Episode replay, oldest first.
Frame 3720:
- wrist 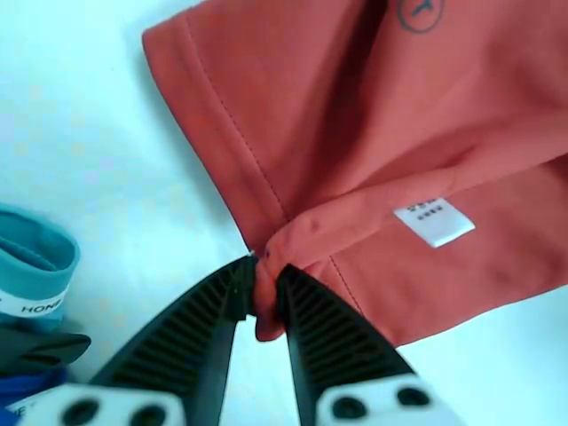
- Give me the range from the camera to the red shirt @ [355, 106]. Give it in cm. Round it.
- The depth is 14 centimeters.
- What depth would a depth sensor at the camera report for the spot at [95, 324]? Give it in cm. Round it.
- 18 centimeters, roughly.
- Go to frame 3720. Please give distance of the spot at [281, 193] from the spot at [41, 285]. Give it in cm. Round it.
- Looks like 9 centimeters.
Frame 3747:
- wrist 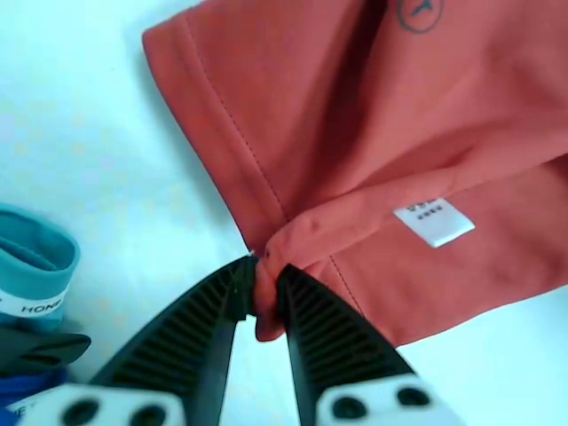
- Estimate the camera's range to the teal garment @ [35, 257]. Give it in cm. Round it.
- The camera is 16 centimeters from the teal garment @ [35, 257].
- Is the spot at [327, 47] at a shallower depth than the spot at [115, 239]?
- Yes.
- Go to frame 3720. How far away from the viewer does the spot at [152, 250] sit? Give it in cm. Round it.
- Approximately 16 centimeters.
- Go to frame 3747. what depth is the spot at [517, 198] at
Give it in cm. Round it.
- Approximately 17 centimeters.
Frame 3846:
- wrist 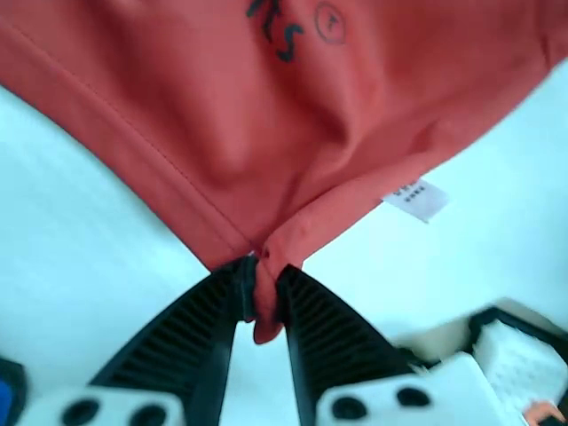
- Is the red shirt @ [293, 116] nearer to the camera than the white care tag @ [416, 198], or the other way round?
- The red shirt is in front.
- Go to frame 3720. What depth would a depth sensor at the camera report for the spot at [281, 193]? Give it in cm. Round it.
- Looks like 15 centimeters.
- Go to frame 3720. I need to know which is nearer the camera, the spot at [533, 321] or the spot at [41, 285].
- The closer one is the spot at [41, 285].
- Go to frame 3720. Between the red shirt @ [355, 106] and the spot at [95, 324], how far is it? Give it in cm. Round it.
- Around 14 centimeters.
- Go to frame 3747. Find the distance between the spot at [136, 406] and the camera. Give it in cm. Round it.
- Maybe 7 centimeters.
